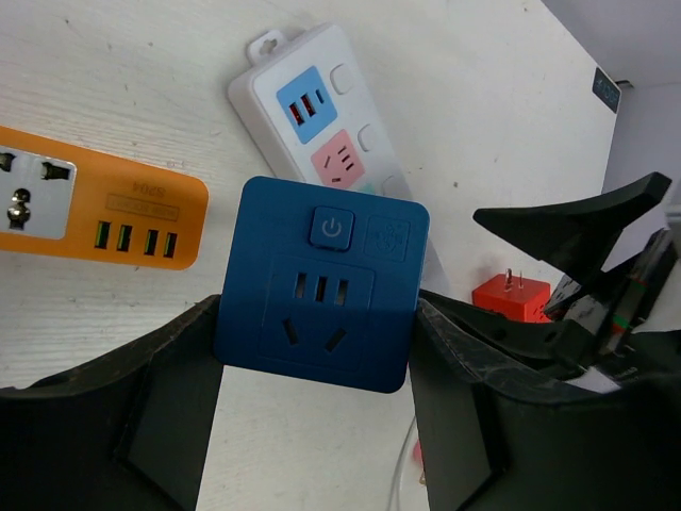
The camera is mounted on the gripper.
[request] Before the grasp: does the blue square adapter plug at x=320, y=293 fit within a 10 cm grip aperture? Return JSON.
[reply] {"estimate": true}
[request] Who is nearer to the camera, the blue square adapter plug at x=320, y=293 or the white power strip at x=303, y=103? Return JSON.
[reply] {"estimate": "blue square adapter plug"}
